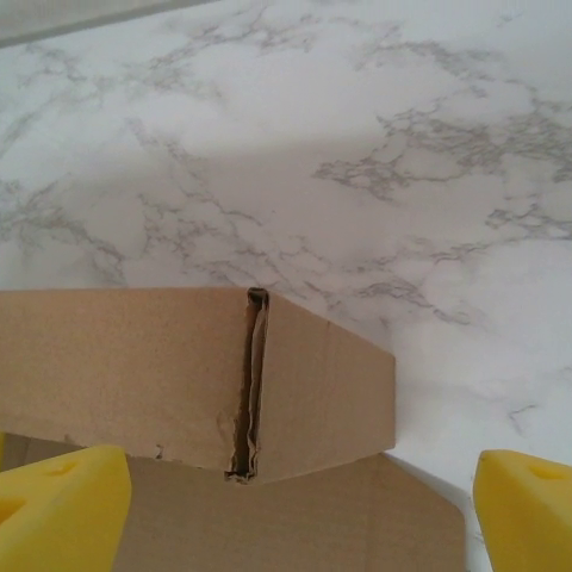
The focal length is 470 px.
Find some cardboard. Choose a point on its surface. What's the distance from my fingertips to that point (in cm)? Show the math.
Where the fingertips would meet: pixel (301, 470), depth ≈ 9.3 cm
Cardboard: pixel (229, 380), depth ≈ 12.0 cm
Ahead = object depth - fingertip depth = 12.0 - 9.3 = 2.7 cm
Right of the fingertips ≈ -1.8 cm
Down from the fingertips ≈ -1.3 cm
Straight-line distance = sqrt(ahead^2 + right^2 + down^2) = sqrt(2.7^2 + (-1.8)^2 + (-1.3)^2) = 3.5 cm
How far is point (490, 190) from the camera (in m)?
0.268
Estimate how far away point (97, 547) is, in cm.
8.1
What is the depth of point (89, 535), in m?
0.078
